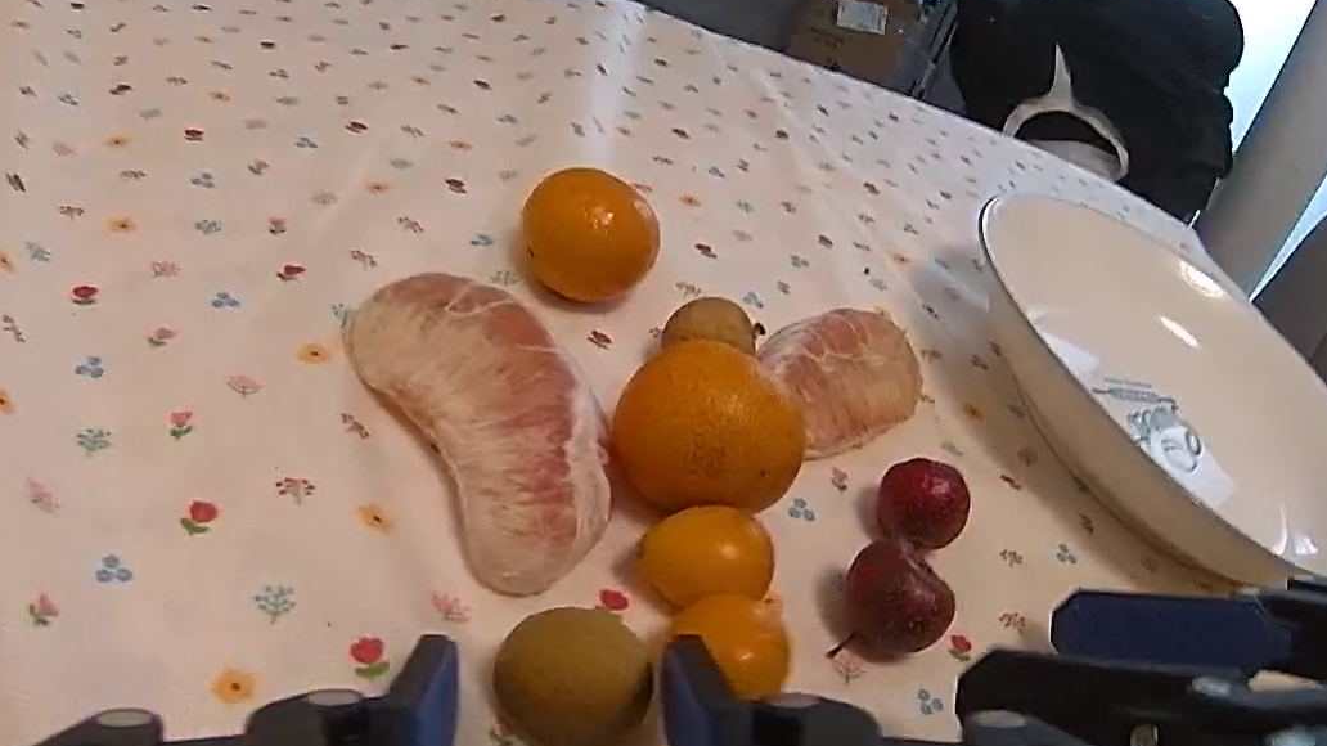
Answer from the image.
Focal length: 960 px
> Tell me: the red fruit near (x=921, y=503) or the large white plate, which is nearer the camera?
The red fruit
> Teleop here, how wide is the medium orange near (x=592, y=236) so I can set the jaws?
38 millimetres
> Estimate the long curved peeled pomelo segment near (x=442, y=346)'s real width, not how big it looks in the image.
35 millimetres
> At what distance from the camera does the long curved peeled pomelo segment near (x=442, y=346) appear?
218 millimetres
